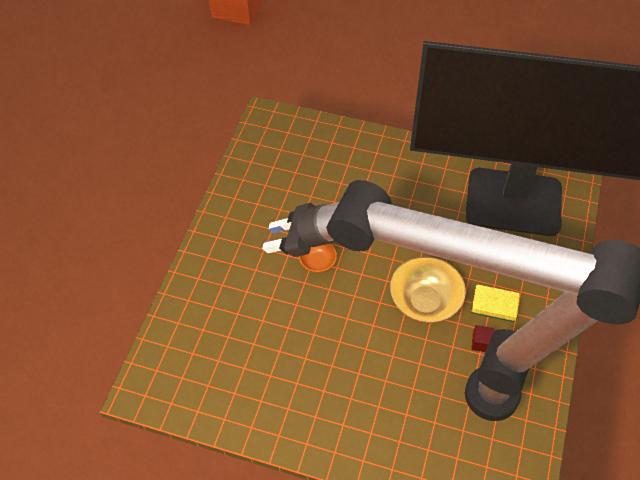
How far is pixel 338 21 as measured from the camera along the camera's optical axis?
138.02 inches

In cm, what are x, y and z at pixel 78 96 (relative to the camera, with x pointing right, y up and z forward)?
(-101.0, 60.0, 328.0)

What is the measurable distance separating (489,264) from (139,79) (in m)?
2.47

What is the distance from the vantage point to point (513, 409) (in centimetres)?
155.1

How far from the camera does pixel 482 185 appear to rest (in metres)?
1.88

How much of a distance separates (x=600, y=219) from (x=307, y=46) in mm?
1433

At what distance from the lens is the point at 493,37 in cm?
343.6

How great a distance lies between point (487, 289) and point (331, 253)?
1.163 feet

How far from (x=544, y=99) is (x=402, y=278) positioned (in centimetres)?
48.0

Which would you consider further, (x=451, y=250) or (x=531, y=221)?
(x=531, y=221)

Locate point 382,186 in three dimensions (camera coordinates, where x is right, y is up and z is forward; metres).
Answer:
(0.151, 0.129, 1.896)

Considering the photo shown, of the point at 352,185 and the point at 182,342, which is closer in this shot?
the point at 352,185

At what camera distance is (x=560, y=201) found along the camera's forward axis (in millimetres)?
1852

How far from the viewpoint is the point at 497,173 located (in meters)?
1.90

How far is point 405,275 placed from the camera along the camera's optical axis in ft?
5.68

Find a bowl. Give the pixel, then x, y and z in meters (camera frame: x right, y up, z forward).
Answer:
[427,289], at (0.238, -0.109, 1.735)

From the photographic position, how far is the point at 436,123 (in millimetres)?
1681

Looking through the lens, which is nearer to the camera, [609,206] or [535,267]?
[535,267]
